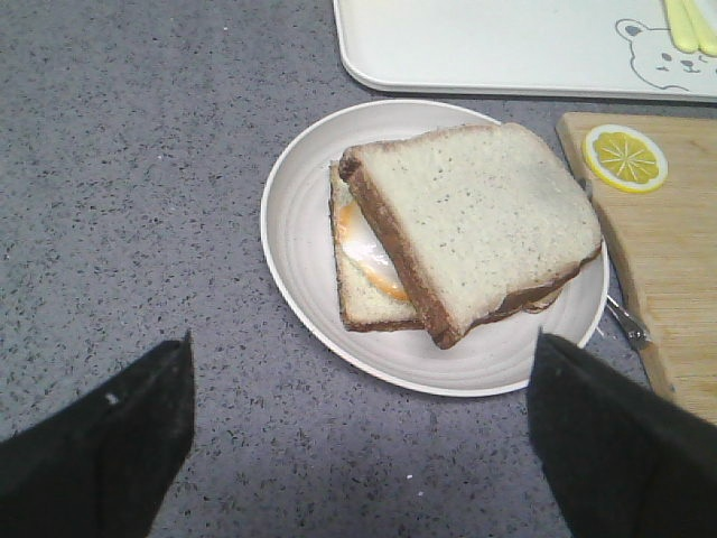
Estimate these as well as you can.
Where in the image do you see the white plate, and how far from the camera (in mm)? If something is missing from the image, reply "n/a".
303,224, 323 mm

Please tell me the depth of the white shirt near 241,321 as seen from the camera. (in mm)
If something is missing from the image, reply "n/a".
n/a

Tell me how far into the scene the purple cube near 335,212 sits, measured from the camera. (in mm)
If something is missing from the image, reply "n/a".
n/a

